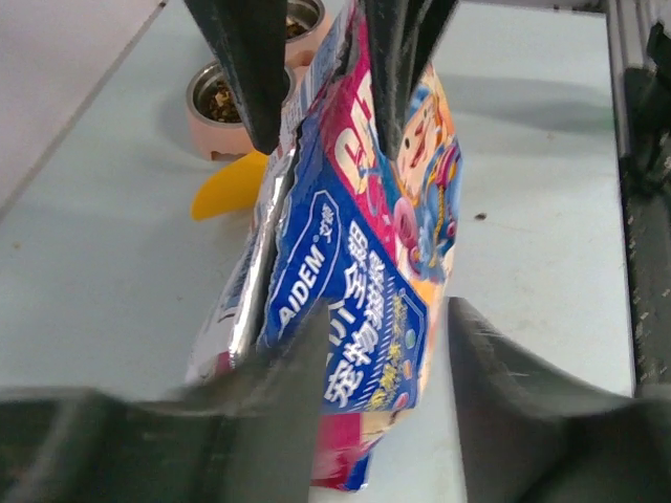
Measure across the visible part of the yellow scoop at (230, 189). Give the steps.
Physical span: about 4.5 cm
Endpoints: (221, 170), (240, 208)
Span in pixels = sqrt((240 - 221)^2 + (208 - 170)^2) = 42 px
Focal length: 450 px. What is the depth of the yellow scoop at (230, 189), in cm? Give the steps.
Distance = focal length * physical span / span in pixels = 450 * 4.5 / 42 = 48.2 cm
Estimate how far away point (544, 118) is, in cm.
59.3
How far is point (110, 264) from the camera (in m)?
0.487
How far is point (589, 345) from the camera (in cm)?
43.6
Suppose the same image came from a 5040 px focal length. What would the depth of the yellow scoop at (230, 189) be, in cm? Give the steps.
Distance = focal length * physical span / span in pixels = 5040 * 4.5 / 42 = 540.0 cm
